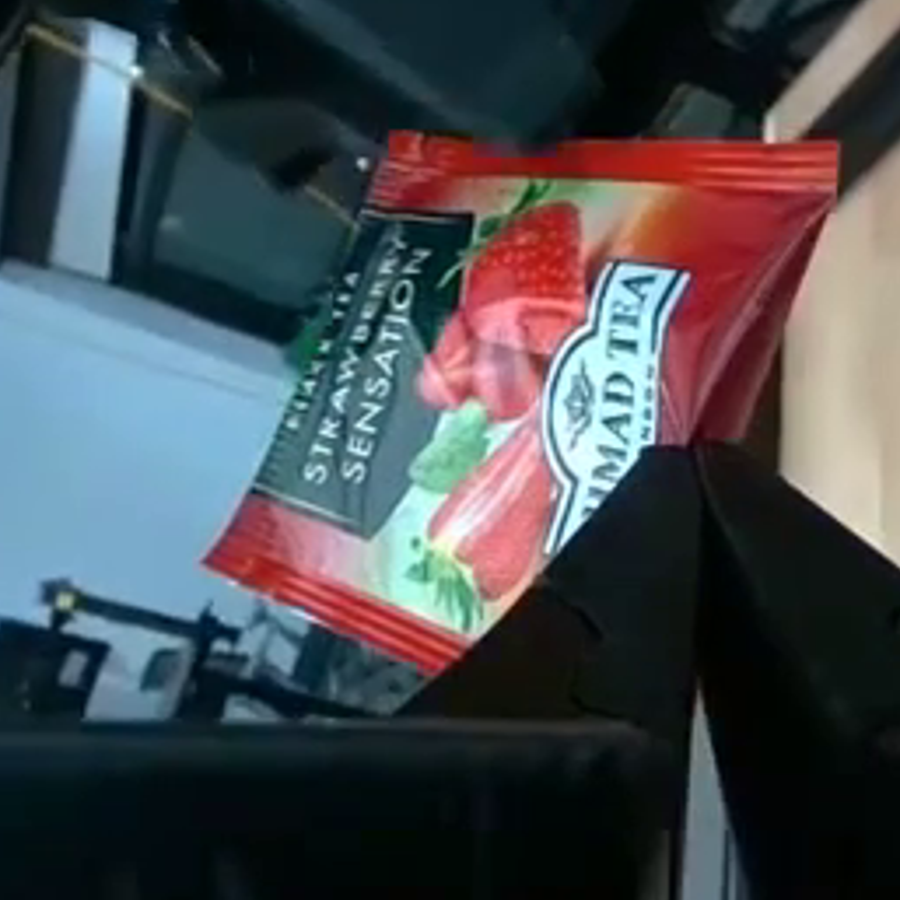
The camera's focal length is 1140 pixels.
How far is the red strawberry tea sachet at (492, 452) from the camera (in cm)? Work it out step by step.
Physical size ≈ 6.4 cm
Endpoints: (402, 655), (630, 143)
Size in pixels = √((630 − 402)² + (655 − 143)²) = 560 px
Distance from the camera = focal length × physical size / size in pixels = 1140 × 6.4 / 560 = 13.0 cm
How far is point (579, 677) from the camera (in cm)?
6.3
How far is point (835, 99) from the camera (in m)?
0.85
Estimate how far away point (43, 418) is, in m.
4.41
